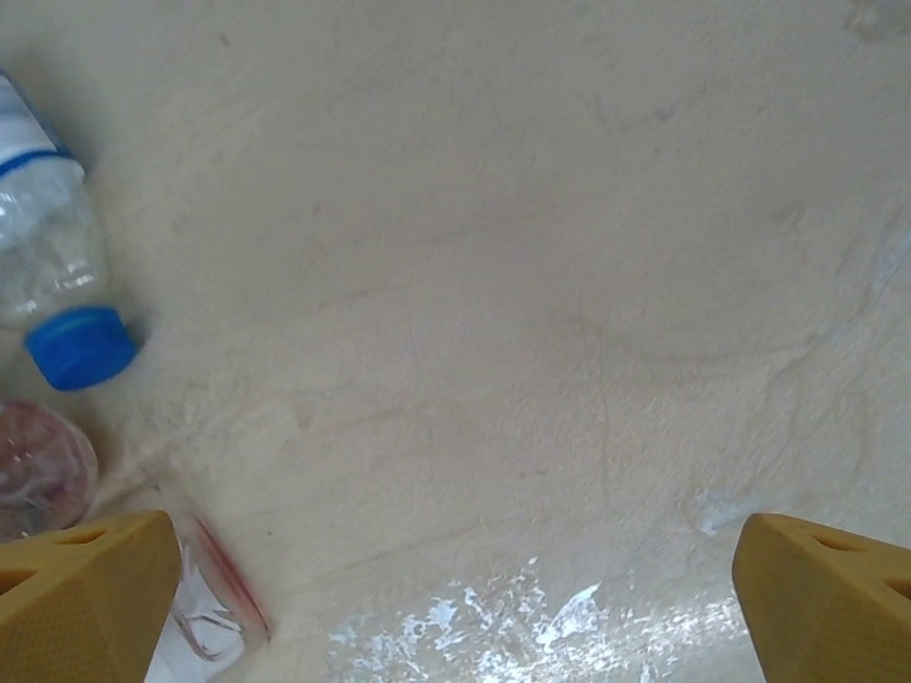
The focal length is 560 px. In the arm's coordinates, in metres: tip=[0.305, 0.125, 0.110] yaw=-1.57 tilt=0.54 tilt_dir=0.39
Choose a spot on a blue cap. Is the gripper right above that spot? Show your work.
Blue cap: pixel (83, 345)
Spot straight below the gripper: (523, 447)
Offset right in the picture ≈ -0.151 m
Offset up in the picture ≈ 0.035 m
Picture right, in the arm's axes = (cos(yaw), sin(yaw)) = (cos(-1.57), sin(-1.57)) = (0.001, -1.000)
Picture up, in the arm's axes = (-sin(yaw), cos(yaw)) = (1.000, 0.001)
Move = offset right * picture right + offset up * picture up = -0.151 * (0.001, -1.000) + 0.035 * (1.000, 0.001) = (0.035, 0.151) m
New position = tip + move = (0.305, 0.125) + (0.035, 0.151) = (0.340, 0.276) m
Length of the move = sqrt(0.035^2 + 0.151^2) = 0.155 m
Lined up (within 0.02 m)? 0.155 >= 0.02, so no
